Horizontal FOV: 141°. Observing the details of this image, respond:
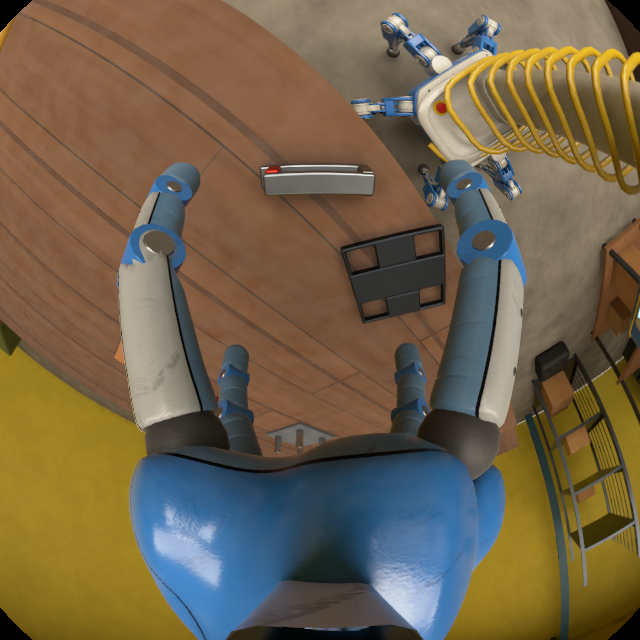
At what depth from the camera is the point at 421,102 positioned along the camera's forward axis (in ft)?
1.582

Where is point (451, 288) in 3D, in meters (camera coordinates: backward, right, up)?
(-0.374, 0.209, 0.050)

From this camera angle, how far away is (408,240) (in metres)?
0.306

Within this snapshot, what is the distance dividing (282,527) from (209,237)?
1.146 feet

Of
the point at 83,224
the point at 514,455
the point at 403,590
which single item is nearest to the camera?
the point at 403,590

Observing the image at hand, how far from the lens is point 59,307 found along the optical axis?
390 mm

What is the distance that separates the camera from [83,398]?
8.113ft

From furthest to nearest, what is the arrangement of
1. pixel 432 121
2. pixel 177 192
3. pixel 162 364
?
pixel 432 121, pixel 177 192, pixel 162 364

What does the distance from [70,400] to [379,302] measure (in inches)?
165.06

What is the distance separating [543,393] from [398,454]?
11.361 feet

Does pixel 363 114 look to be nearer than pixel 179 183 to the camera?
No

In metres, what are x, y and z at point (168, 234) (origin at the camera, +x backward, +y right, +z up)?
(-0.063, -0.043, 0.024)

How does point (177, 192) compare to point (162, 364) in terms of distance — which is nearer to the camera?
point (162, 364)

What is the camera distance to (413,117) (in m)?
0.558

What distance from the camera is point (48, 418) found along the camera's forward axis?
1886mm

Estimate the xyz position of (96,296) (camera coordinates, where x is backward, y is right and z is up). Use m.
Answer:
(-0.375, -0.438, 0.046)

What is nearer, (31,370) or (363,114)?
(363,114)

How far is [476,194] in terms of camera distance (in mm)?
68

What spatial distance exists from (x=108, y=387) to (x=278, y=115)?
2.949 ft

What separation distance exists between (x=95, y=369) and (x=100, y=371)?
0.067 feet

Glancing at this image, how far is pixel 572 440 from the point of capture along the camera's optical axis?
1.530m

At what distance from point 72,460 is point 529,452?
21.754 ft

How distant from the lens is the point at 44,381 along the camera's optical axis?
2.039 m
